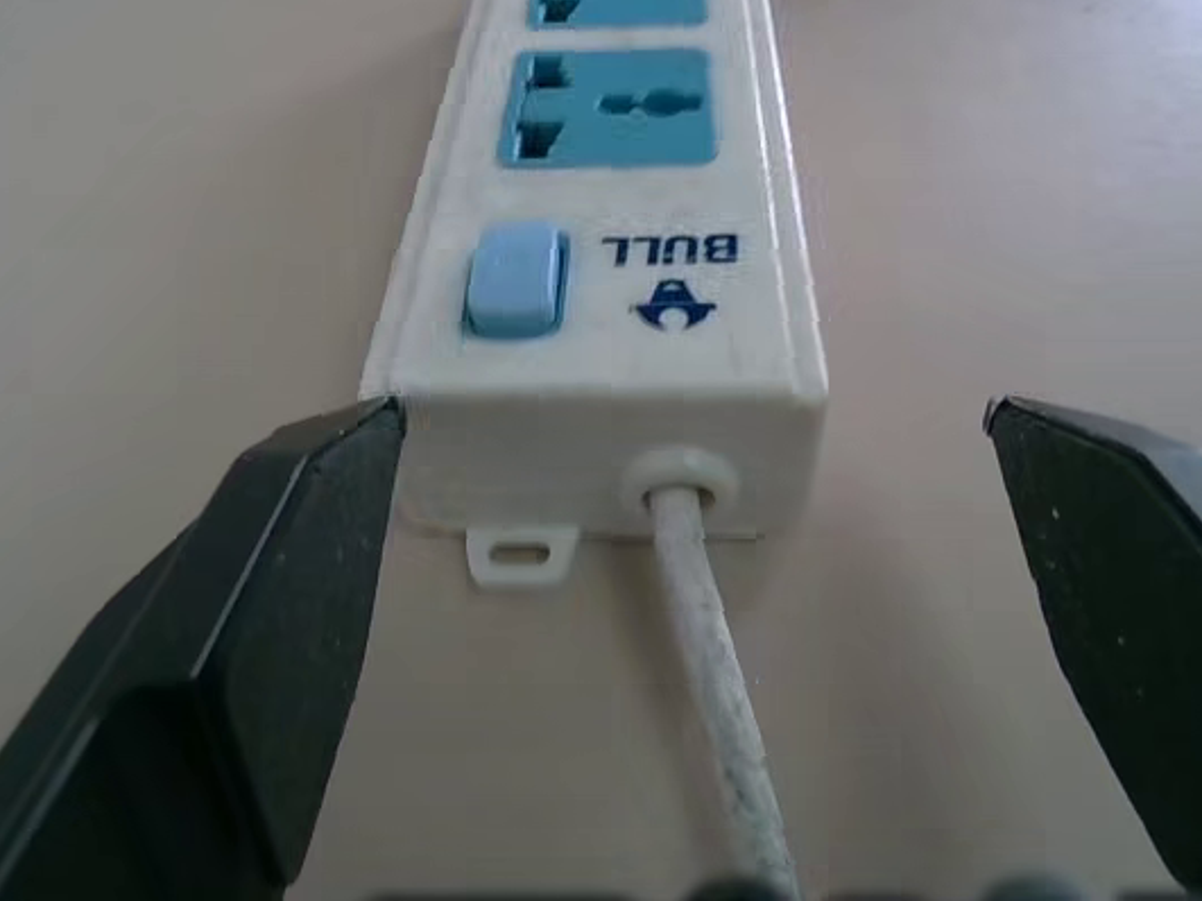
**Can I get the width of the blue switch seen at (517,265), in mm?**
12 mm

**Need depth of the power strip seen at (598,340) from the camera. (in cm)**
11.2 cm

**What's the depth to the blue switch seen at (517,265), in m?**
0.116 m

